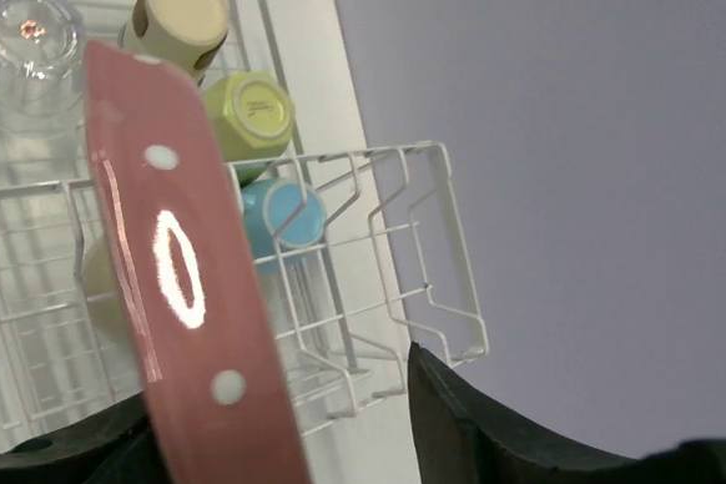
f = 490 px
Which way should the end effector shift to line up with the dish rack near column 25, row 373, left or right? left
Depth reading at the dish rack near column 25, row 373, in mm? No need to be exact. 407
